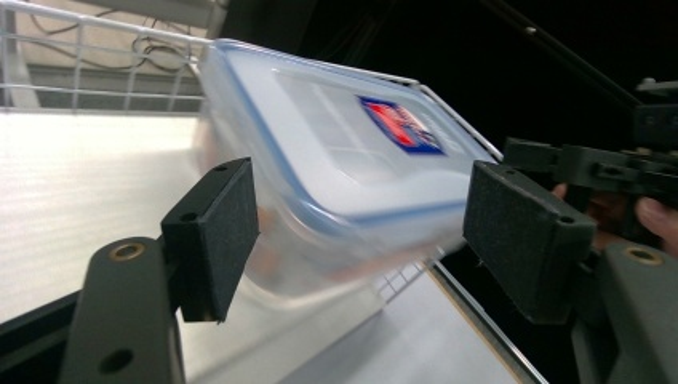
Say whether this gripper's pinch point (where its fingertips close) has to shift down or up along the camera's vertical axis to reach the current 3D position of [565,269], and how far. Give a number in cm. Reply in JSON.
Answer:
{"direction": "down", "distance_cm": 2.2}

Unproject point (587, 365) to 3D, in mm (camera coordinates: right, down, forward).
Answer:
(49, 34, 68)

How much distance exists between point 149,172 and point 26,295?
185 mm

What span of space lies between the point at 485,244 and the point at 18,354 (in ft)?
0.353

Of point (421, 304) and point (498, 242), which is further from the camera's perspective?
point (421, 304)

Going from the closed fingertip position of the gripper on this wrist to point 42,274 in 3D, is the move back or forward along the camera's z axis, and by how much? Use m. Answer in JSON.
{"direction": "forward", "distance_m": 0.182}

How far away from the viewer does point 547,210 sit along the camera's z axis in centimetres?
7.8

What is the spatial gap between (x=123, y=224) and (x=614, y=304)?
1.326 ft

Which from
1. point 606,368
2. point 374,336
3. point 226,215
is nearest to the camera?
point 606,368

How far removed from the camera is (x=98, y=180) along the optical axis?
1.246ft

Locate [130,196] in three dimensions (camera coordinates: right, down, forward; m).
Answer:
(-0.234, 0.004, 0.386)

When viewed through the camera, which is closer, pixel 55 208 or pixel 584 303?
pixel 584 303

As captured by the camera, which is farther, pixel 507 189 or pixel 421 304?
pixel 421 304

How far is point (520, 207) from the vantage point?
0.087 meters

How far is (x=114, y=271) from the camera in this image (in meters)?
0.065

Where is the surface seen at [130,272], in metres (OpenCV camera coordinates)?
(-0.039, 0.015, 0.064)

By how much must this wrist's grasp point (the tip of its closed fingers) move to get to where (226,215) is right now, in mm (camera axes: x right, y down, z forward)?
(-34, 11, -18)

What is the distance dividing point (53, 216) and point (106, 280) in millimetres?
351

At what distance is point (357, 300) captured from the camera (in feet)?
1.455

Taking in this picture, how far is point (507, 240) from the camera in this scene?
0.303 feet

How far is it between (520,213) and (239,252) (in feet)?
0.249

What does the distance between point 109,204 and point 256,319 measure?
198 mm

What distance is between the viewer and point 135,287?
0.060 meters

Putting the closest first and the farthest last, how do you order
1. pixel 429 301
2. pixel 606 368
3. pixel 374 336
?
pixel 606 368
pixel 374 336
pixel 429 301

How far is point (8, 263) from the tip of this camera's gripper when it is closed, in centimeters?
33.3

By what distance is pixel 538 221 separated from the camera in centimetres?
8.0

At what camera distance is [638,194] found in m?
0.233
